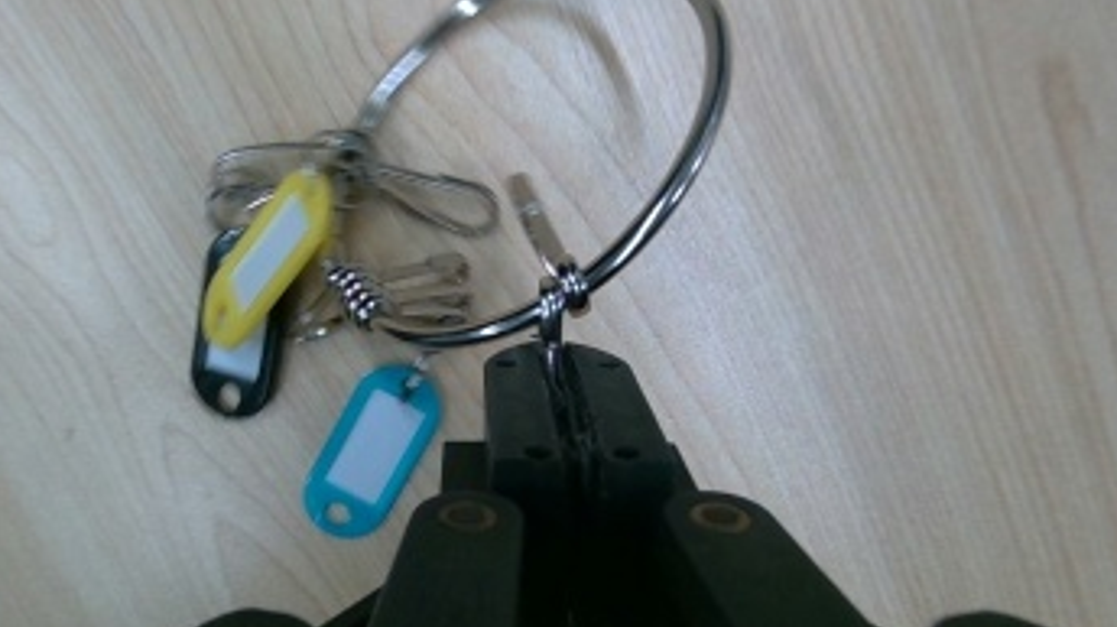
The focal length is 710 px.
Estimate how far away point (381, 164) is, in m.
0.164
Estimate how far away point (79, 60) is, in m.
0.162
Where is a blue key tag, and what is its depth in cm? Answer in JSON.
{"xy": [388, 423], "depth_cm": 16.2}
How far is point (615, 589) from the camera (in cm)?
8.1
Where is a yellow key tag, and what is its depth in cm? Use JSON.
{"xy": [290, 225], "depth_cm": 14.4}
